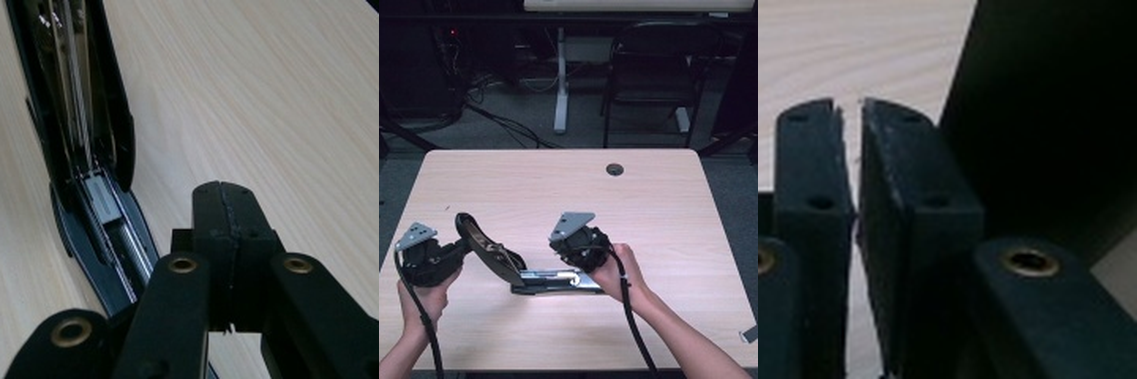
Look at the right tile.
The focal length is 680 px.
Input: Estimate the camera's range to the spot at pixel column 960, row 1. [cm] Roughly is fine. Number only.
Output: 45
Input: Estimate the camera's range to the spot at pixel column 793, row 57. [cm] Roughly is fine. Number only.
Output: 35
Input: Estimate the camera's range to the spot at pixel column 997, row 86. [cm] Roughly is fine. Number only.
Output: 11
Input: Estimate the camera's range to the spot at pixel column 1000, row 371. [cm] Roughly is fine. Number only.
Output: 7
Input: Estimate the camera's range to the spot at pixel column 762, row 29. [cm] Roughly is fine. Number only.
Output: 35
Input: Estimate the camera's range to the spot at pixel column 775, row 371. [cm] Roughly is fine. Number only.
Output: 6
